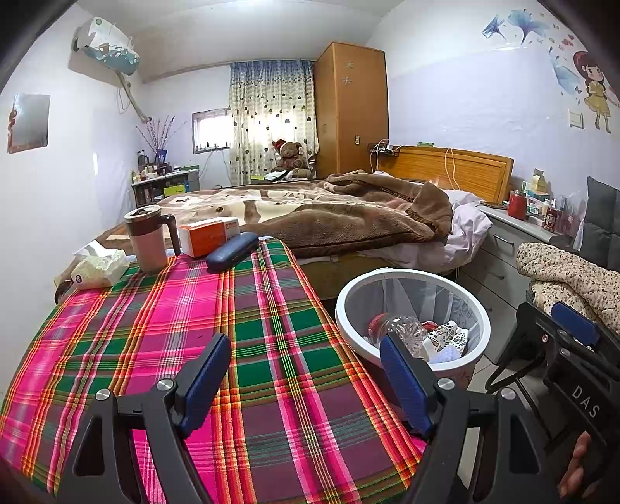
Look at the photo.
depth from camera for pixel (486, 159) Approx. 0.938 m
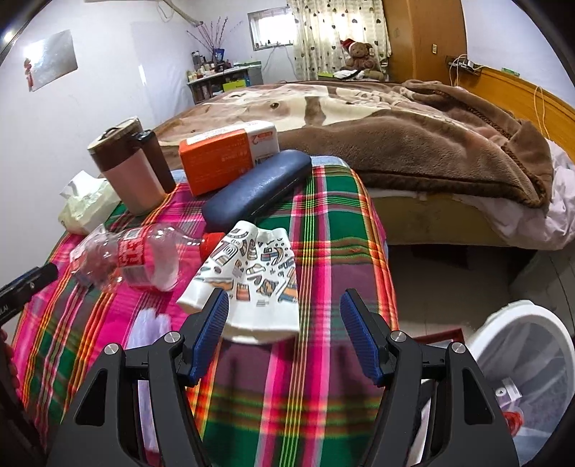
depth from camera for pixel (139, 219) Approx. 0.277 m
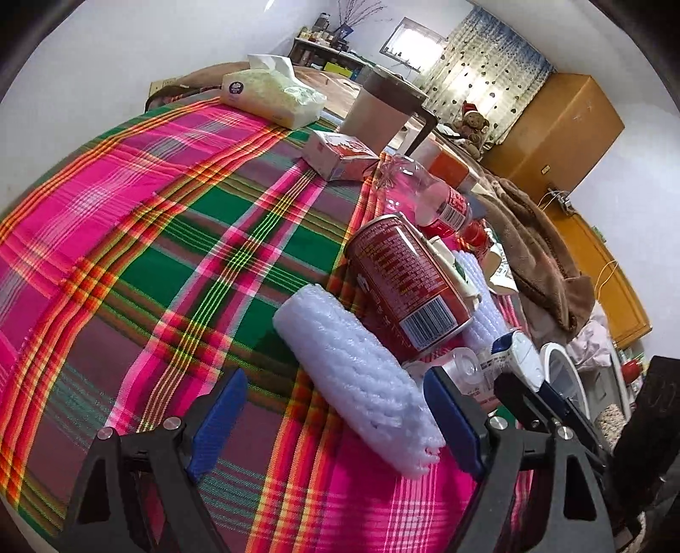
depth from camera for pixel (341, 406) Approx. 0.111 m
